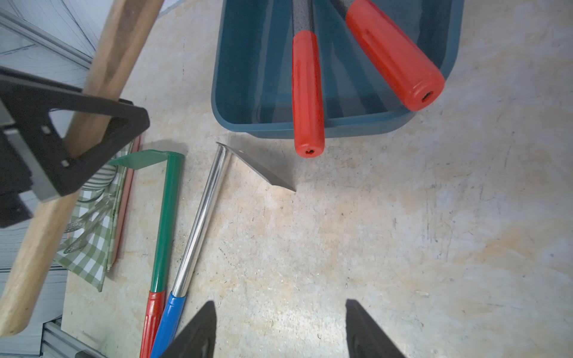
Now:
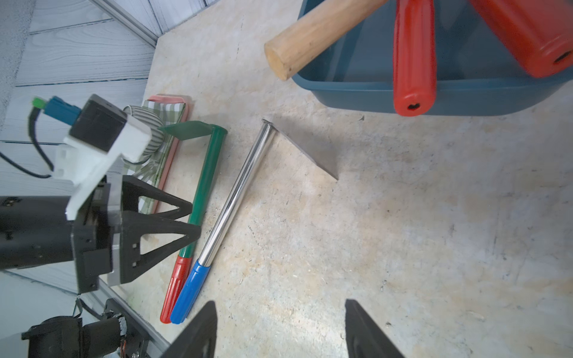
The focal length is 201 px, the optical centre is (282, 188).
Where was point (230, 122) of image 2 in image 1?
[186, 145]
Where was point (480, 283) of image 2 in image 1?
[422, 265]
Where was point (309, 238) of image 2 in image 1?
[278, 250]
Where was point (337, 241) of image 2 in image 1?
[303, 249]
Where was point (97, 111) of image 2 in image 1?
moved
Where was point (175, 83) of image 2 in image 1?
hidden
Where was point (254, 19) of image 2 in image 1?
[196, 38]
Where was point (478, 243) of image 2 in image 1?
[416, 231]
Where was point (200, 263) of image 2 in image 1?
[175, 294]
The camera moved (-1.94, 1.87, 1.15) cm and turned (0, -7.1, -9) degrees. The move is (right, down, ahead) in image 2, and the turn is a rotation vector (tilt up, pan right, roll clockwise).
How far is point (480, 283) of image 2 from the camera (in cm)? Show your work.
Match in image 1: (422, 265)
Lens distortion: small, but non-square pixels can throw off triangulation
Estimated depth ≈ 17.0 cm
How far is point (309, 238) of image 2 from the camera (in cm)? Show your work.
Match in image 1: (278, 250)
Lens distortion: small
Without the rotation = (278, 250) rotated by (0, 7.1, 9) degrees = (293, 251)
Shift in x = 293 - 309 = -16 px
Pixels from centre = 293 - 282 = 11 px
Depth = (focal length · move right - pixels from centre · move ahead) / shift = (201 · (-1.94) - 11 · 1.15) / (-16) = (-389.94 - 12.65) / (-16) = -402.59 / (-16) = 25.2 cm
